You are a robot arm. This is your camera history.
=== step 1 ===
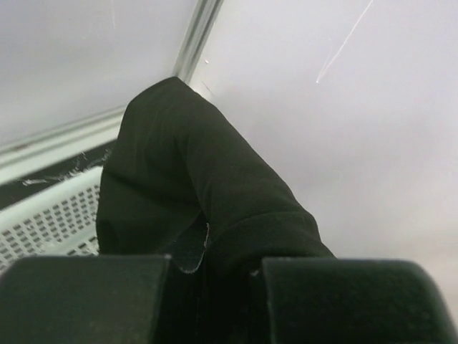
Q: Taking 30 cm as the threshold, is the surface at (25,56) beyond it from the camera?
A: Yes.
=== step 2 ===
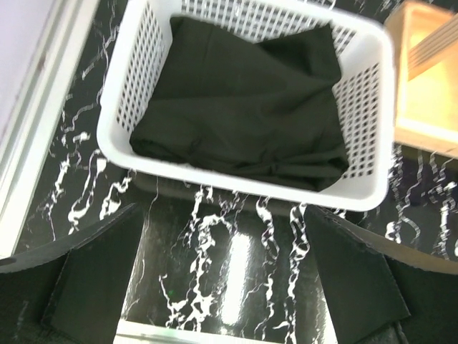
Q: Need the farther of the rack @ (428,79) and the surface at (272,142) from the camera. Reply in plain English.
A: Comparing the rack @ (428,79) with the surface at (272,142), the object at greater depth is the rack @ (428,79).
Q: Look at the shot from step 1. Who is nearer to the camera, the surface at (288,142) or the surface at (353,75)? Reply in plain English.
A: Looking at the surface at (288,142) and the surface at (353,75), what sits nearer the lens is the surface at (353,75).
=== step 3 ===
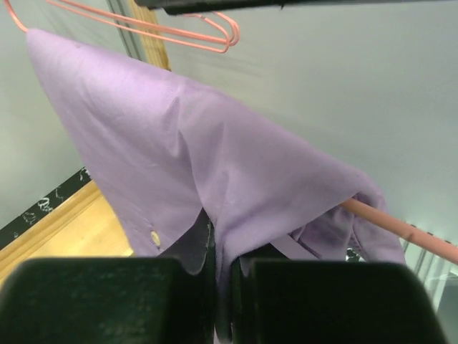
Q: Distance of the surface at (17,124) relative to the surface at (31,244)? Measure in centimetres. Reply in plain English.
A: Going straight from the surface at (31,244) to the surface at (17,124) covers 26.4 cm.
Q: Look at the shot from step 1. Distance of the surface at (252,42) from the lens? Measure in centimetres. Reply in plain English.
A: From the lens, the surface at (252,42) is about 49.0 cm away.
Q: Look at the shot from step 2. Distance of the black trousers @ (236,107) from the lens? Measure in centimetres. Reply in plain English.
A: Seen from the camera, the black trousers @ (236,107) lies at a depth of 33.6 cm.
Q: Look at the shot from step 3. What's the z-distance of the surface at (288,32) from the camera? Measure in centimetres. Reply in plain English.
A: The surface at (288,32) is at a depth of 43.6 cm.
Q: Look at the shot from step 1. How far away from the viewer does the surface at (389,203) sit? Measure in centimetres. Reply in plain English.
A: The distance from the camera to the surface at (389,203) is 45.1 cm.
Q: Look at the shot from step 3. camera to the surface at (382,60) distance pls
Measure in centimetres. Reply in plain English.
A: Seen from the camera, the surface at (382,60) lies at a depth of 38.1 cm.
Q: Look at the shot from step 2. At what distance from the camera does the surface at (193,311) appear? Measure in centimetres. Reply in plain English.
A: The surface at (193,311) appears at a camera distance of 37.8 cm.
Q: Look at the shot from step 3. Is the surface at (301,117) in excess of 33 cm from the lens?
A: Yes.
